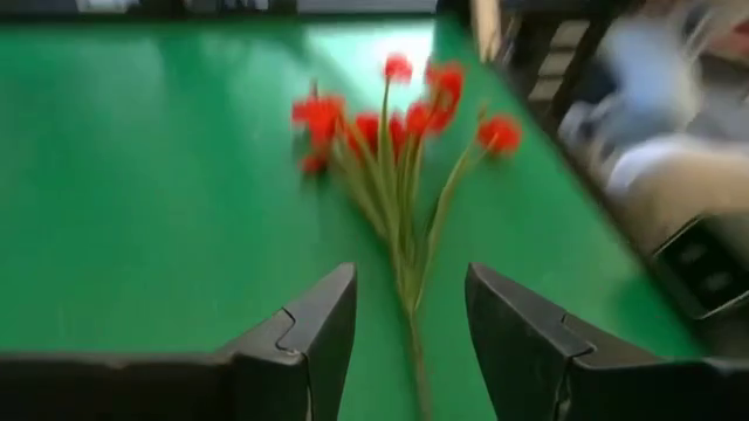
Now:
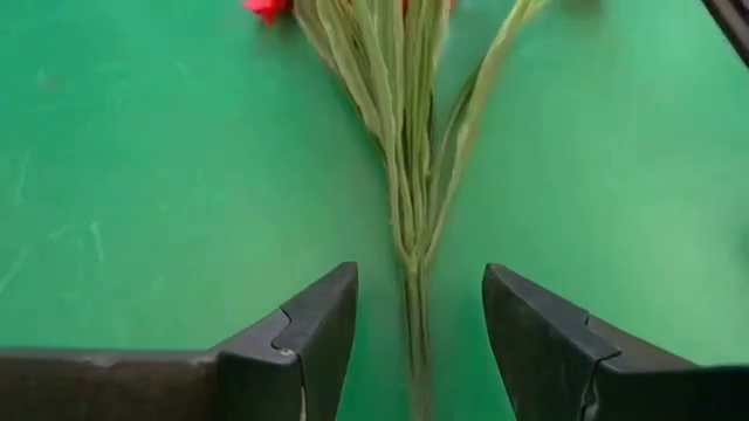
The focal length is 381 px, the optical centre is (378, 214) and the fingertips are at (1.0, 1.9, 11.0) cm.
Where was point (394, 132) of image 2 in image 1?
[395, 233]
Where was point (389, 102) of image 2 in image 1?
[391, 216]
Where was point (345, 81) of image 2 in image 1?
[362, 206]
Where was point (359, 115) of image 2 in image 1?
[372, 227]
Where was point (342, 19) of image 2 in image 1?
[359, 171]
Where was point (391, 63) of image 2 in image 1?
[390, 195]
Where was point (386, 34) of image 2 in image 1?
[387, 177]
